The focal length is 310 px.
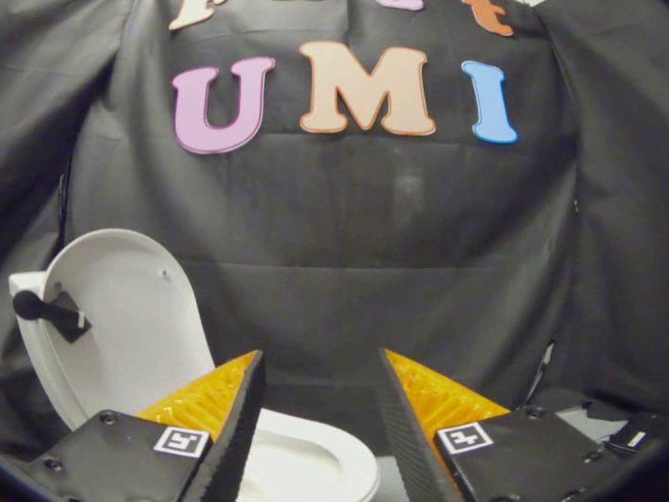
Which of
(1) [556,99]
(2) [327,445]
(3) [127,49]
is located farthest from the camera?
(1) [556,99]

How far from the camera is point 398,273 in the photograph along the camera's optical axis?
72.6cm

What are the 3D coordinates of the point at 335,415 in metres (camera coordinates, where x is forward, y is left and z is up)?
(0.753, -0.007, -0.539)

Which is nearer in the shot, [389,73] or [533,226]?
[389,73]

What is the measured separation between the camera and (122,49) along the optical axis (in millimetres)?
590

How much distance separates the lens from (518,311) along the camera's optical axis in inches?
29.14

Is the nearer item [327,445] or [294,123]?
[327,445]

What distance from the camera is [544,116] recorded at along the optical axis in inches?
27.34

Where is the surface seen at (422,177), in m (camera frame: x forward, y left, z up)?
(0.691, -0.211, 0.199)

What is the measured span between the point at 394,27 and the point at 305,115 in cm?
42.8

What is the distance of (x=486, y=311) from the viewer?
74.7cm

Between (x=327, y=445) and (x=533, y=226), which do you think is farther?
(x=533, y=226)

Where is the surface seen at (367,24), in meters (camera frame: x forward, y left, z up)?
(0.618, -0.098, 0.714)

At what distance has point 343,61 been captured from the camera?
2.048 feet

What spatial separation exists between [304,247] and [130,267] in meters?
0.390

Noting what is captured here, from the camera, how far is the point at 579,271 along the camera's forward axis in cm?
73.9

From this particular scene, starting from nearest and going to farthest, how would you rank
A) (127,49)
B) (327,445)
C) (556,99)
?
1. (327,445)
2. (127,49)
3. (556,99)

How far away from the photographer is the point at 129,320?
415 millimetres

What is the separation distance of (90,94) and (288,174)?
2.339 ft

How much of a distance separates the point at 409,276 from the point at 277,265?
31.7 cm

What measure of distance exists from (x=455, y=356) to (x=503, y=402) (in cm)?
33.3

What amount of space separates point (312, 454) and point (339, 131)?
0.759m

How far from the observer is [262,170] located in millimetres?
678
